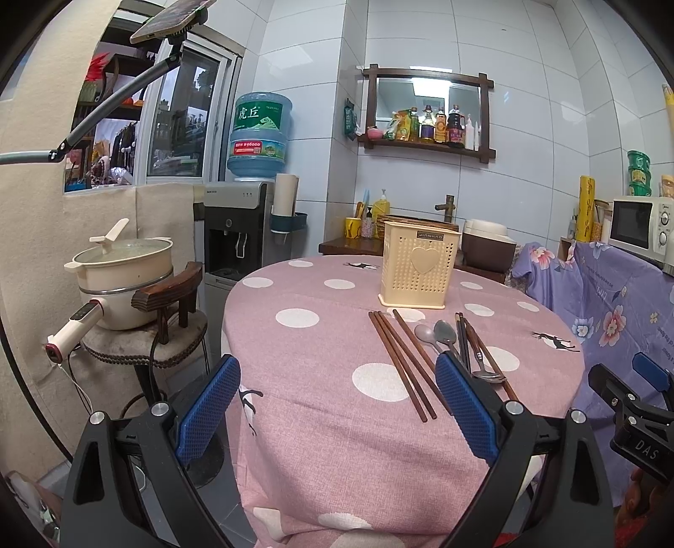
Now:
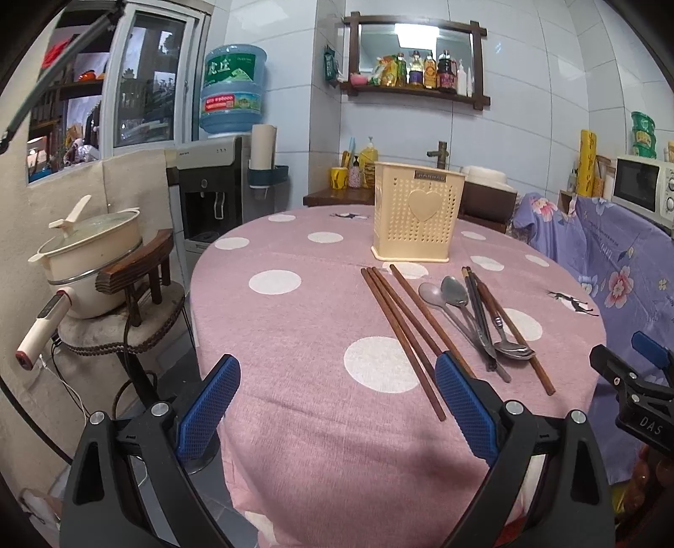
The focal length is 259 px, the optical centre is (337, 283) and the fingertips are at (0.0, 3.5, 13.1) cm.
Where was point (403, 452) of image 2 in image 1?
[393, 440]
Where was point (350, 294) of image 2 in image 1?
[359, 332]
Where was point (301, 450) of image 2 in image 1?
[316, 439]
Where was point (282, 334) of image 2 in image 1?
[304, 357]
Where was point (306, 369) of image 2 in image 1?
[323, 382]
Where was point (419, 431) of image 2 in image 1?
[406, 427]
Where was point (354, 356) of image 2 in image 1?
[360, 376]
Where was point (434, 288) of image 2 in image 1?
[428, 329]
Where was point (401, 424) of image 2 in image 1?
[392, 421]
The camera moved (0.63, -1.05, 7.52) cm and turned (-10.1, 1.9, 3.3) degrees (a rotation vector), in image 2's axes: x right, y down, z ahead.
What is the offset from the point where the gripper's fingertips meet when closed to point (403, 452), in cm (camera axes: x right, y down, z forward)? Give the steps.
In image 1: (393, 440)
Lens distortion: large, but it has little effect on this depth
Corrected for the turn = (393, 440) rotated by (10.1, -1.9, -3.3) degrees = (387, 379)
Disparity in y = 379 − 452 = -73 px
Pixels from centre = 379 − 283 = 96 px
Depth = (focal length × move down − pixels from centre × move ahead) / disparity = (259 × (-1.05) − 96 × 7.52) / (-73) = (-271.95 − 721.92) / (-73) = -993.87 / (-73) = 13.6 cm
Right of the camera ≈ 4.2 cm
Down from the camera ≈ 10.8 cm
Offset = (right, down, depth) − fingertips = (4.2, 10.8, 13.6) − (0.0, 3.5, 13.1) = (4.2, 7.3, 0.5) cm
Between the fingers? no
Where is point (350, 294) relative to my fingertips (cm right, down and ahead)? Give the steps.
In image 1: (359, 332)
Lens distortion: too large to triangulate
Depth ≈ 31.3 cm
Right of the camera = (x − centre x) × depth / focal length = (350 − 337) × 31.3 / 259 = 1.6 cm
Down from the camera = (y − centre y) × depth / focal length = (294 − 283) × 31.3 / 259 = 1.3 cm
Offset = (right, down, depth) − fingertips = (1.6, 1.3, 31.3) − (0.0, 3.5, 13.1) = (1.6, -2.2, 18.2) cm
Between the fingers? no
